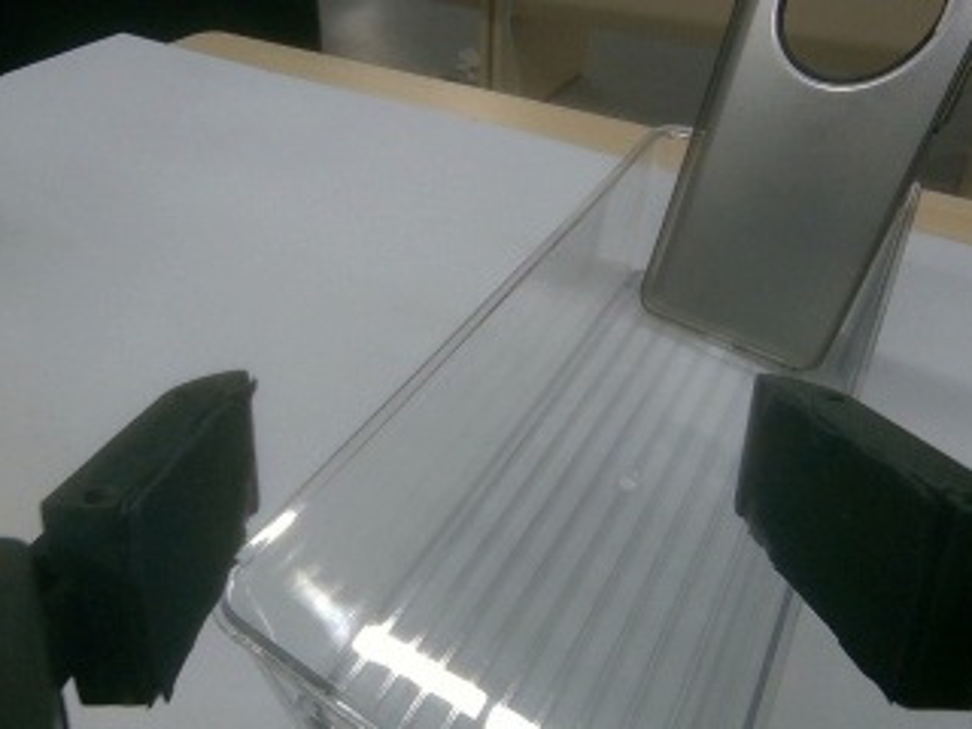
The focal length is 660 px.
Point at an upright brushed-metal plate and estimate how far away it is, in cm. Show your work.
Location: (806, 183)
Edges: (705, 100), (899, 194)
Span in the image = sqrt((899 - 705)^2 + (194 - 100)^2) = 216 px
True span: about 7.8 cm
Distance = focal length * true span / span in the image = 660 * 7.8 / 216 = 23.8 cm
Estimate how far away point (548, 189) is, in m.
0.38
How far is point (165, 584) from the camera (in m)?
0.07
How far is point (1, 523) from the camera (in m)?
0.23
